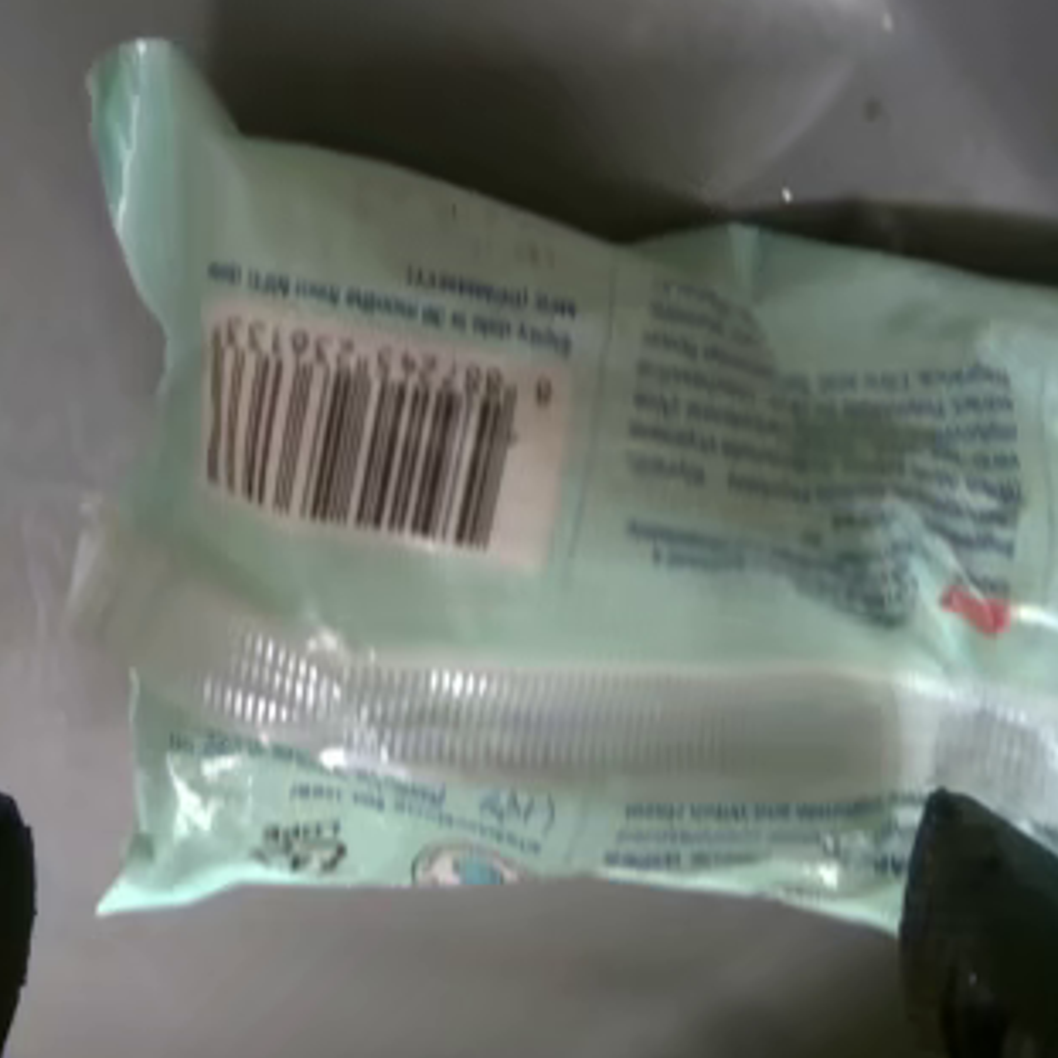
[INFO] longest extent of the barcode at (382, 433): 27 mm
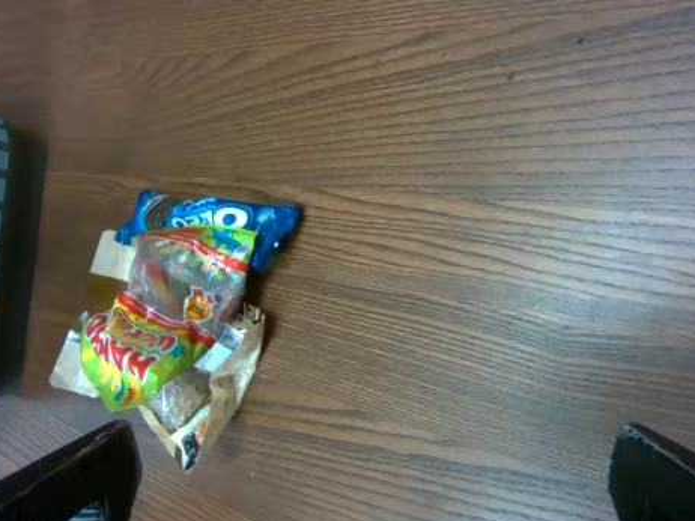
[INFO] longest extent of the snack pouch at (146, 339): 155 mm
